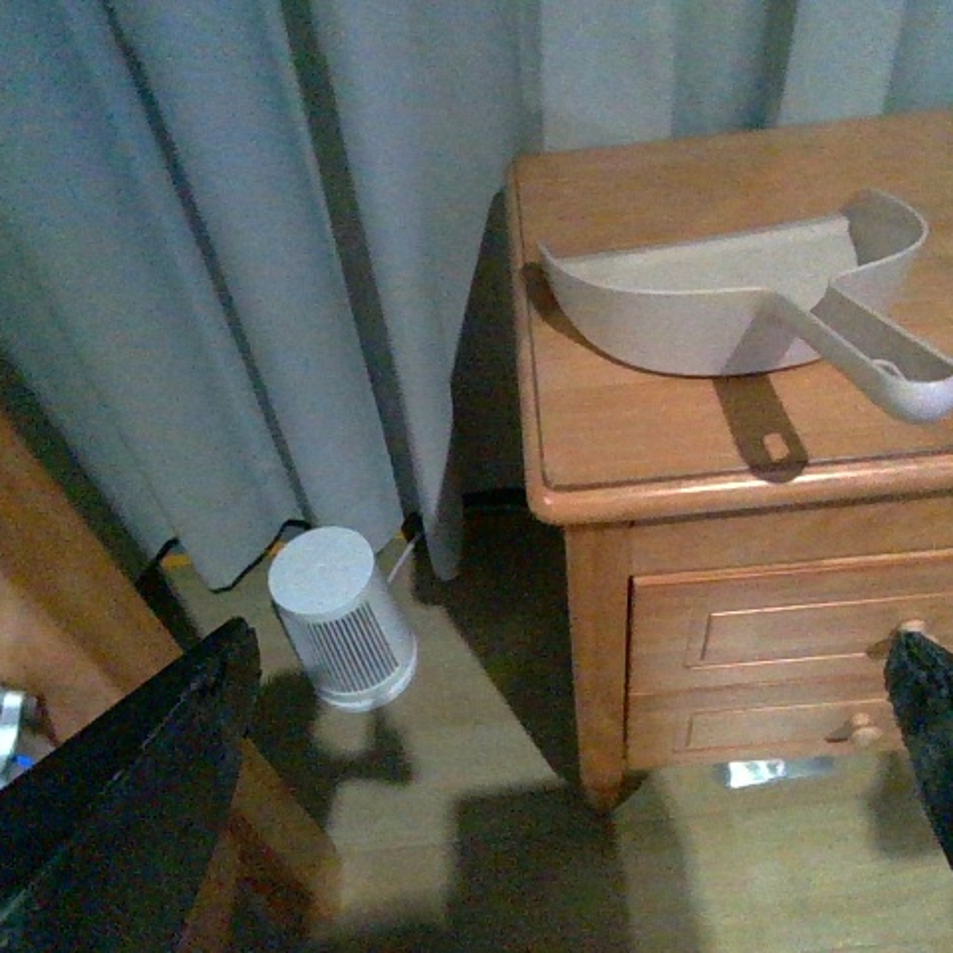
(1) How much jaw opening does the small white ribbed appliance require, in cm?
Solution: The span of the small white ribbed appliance from edge to edge is 11 cm.
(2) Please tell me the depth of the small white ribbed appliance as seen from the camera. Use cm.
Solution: The range from the camera to the small white ribbed appliance is 80 cm.
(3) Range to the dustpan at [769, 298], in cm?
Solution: From where the picture was taken, the dustpan at [769, 298] is about 39 cm away.
